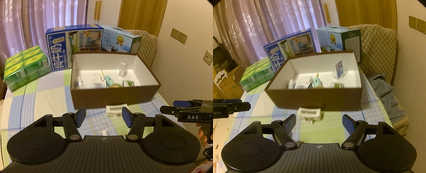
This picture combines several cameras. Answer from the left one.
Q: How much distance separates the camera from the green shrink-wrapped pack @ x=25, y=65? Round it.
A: I'd say 0.34 m.
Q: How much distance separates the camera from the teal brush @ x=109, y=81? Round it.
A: I'd say 0.43 m.
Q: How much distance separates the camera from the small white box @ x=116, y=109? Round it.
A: I'd say 0.34 m.
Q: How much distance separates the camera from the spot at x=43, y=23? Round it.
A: I'd say 0.88 m.
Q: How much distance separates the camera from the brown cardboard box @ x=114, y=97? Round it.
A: I'd say 0.32 m.
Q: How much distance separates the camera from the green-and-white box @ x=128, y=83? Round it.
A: I'd say 0.43 m.
